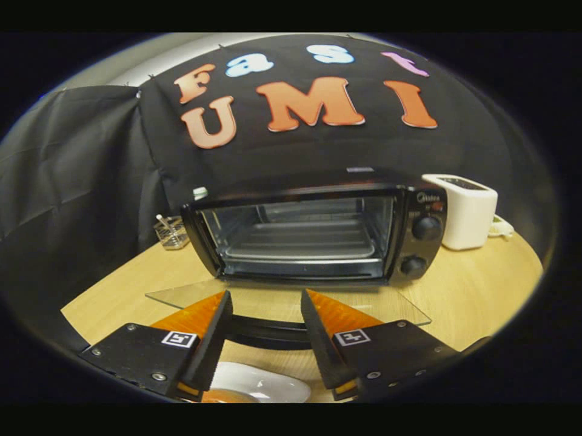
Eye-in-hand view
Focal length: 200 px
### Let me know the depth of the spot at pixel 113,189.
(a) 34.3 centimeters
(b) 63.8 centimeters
(b)

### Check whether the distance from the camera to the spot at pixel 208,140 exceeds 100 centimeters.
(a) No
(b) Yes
(a)

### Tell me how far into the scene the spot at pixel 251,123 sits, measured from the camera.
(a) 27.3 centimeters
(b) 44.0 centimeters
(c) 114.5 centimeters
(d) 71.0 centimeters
(d)

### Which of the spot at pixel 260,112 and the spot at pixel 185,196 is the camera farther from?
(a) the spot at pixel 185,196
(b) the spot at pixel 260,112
(a)

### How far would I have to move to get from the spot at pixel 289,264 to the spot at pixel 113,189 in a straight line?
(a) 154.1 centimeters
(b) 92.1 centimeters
(b)

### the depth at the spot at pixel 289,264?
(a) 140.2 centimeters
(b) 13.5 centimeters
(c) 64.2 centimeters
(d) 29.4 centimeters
(d)

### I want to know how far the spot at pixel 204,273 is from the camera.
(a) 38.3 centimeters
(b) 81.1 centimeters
(a)

